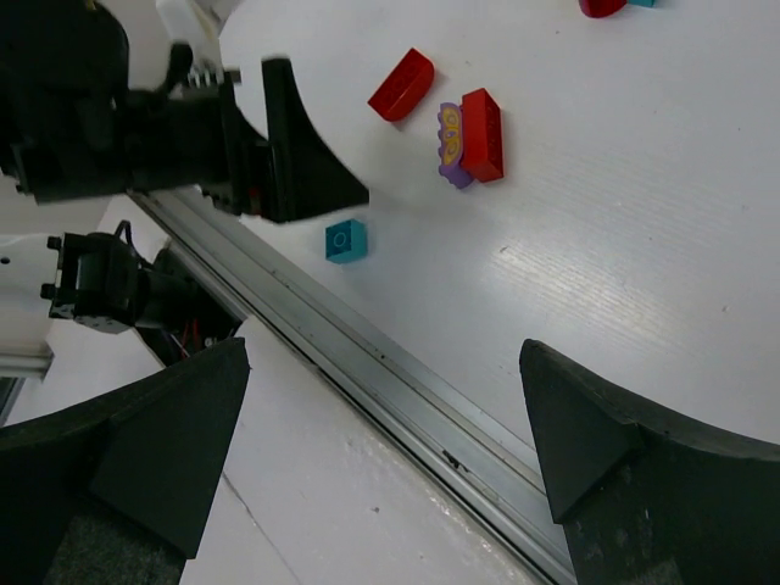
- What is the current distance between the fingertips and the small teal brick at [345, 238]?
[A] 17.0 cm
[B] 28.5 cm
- [B] 28.5 cm
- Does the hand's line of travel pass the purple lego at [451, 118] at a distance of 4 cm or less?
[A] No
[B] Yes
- [A] No
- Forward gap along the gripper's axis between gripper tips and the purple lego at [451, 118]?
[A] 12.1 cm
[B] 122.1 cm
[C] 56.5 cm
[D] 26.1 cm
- [D] 26.1 cm
